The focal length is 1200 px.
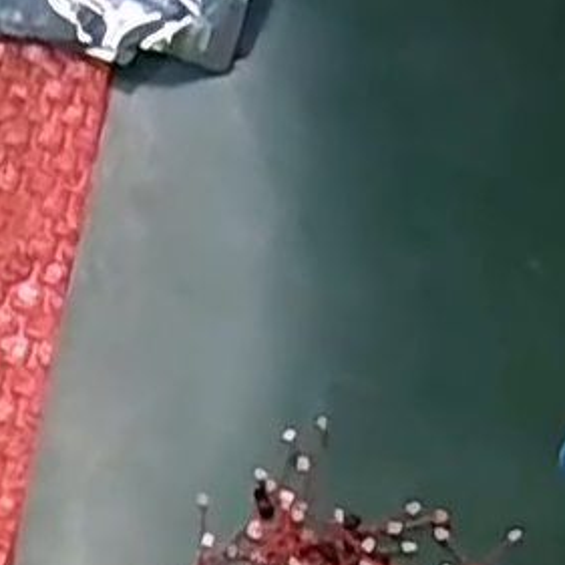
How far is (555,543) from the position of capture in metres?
0.29

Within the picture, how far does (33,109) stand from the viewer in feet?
1.36

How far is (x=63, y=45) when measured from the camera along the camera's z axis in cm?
43.6

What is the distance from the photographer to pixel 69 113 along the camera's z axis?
16.28 inches

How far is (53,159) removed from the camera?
400 mm

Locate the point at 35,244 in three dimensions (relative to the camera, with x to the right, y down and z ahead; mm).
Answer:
(-75, -11, 371)

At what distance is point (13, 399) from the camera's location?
331 mm

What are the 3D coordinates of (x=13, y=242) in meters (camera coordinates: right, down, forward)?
(-0.081, -0.012, 0.371)

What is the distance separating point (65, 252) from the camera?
371mm

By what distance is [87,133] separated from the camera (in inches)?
16.05

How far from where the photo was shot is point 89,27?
44.0cm
